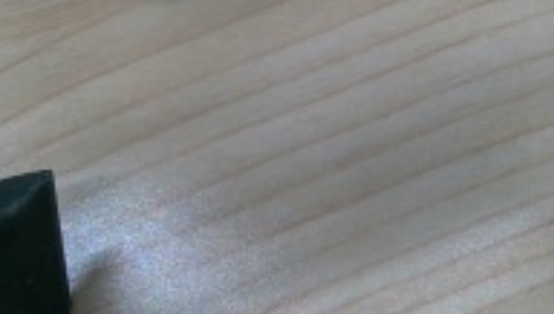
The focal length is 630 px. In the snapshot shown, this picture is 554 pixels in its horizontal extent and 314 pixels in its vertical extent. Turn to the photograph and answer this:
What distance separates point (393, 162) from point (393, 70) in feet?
0.055

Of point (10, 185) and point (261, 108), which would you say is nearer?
point (10, 185)

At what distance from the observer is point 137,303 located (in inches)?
3.25

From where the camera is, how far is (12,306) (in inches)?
2.48

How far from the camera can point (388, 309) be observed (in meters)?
0.082

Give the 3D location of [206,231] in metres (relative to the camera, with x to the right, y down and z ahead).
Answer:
(-0.010, 0.010, 0.087)

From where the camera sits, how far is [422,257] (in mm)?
85

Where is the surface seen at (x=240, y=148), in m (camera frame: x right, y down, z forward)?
(-0.005, -0.001, 0.093)

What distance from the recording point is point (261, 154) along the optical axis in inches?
3.66

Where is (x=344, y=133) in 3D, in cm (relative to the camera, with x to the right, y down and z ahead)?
(1.0, -0.3, 9.4)

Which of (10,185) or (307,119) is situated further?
(307,119)

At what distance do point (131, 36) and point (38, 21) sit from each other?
1.6cm

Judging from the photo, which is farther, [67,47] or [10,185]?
[67,47]

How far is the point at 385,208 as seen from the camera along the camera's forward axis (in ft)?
0.290

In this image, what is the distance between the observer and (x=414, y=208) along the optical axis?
0.290 ft

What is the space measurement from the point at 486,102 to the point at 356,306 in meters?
0.039

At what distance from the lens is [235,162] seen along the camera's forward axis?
0.303ft

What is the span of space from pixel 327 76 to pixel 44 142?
44mm

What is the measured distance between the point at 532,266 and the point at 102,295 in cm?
5.8

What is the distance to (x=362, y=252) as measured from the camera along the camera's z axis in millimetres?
85

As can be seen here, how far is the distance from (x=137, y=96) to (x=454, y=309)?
5.6 centimetres
